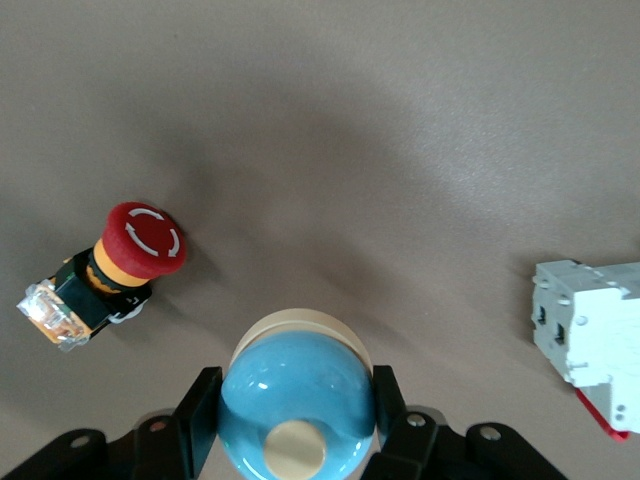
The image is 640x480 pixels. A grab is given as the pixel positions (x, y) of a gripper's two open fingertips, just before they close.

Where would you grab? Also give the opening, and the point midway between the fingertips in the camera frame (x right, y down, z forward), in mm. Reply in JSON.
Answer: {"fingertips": [[71, 228], [160, 323]], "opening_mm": 64, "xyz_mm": [-103, 18, 193]}

